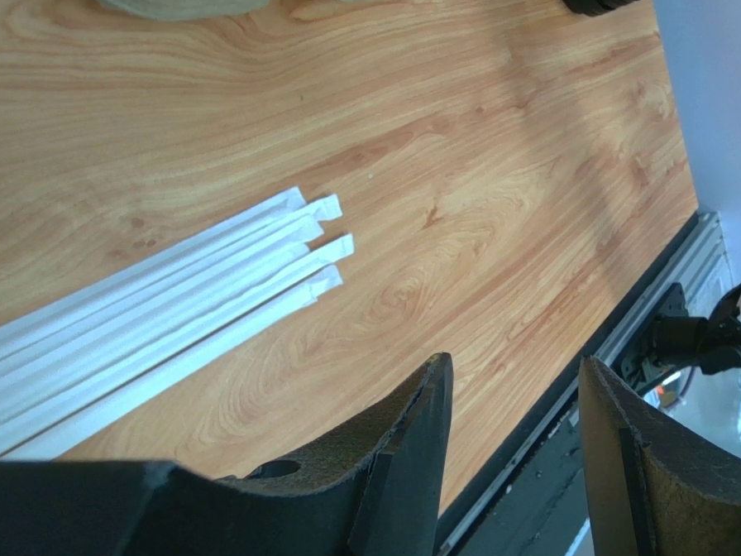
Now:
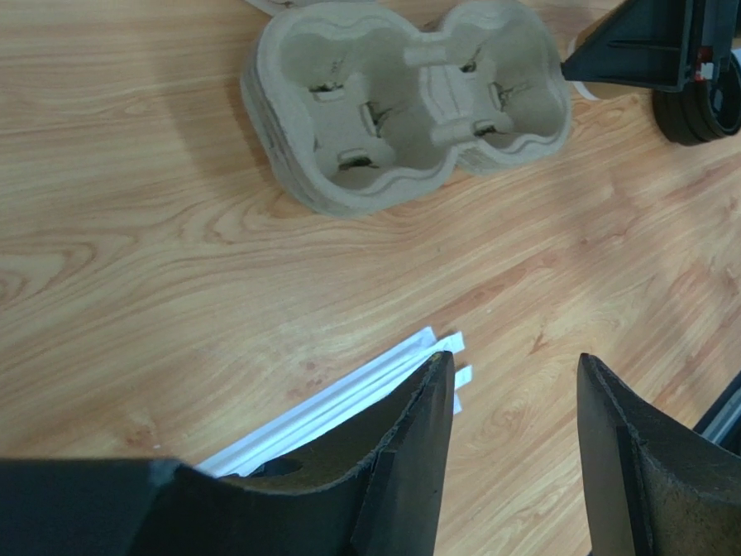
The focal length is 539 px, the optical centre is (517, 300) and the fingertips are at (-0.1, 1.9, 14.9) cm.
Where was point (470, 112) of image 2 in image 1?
out of view
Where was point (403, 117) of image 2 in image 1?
out of view
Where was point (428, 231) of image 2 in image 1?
[286, 73]
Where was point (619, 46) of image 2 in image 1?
out of view
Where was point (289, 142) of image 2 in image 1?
out of view
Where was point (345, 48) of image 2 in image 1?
out of view
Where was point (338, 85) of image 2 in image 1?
out of view
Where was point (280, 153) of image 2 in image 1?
out of view
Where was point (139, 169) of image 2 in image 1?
out of view
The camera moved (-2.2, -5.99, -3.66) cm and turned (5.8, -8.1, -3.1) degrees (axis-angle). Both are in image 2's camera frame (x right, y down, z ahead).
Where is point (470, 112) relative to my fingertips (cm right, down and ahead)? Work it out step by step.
In image 1: out of view, so can't triangulate
Depth by eye: about 33.7 cm
Right of the camera = (x - centre x) * depth / focal length = (470 - 517) * 33.7 / 539 = -2.9 cm
Down from the camera = (y - centre y) * depth / focal length = (112 - 300) * 33.7 / 539 = -11.8 cm
Offset = (right, down, depth) - fingertips = (-2.9, -11.8, 33.7) - (-0.1, 1.9, 14.9) = (-2.8, -13.7, 18.8) cm
Between the fingers? no
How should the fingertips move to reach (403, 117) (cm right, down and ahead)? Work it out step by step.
In image 1: out of view, so can't triangulate
Depth by eye: about 32.4 cm
Right of the camera = (x - centre x) * depth / focal length = (403 - 517) * 32.4 / 539 = -6.9 cm
Down from the camera = (y - centre y) * depth / focal length = (117 - 300) * 32.4 / 539 = -11.0 cm
Offset = (right, down, depth) - fingertips = (-6.9, -11.0, 32.4) - (-0.1, 1.9, 14.9) = (-6.8, -12.9, 17.5) cm
Between the fingers? no
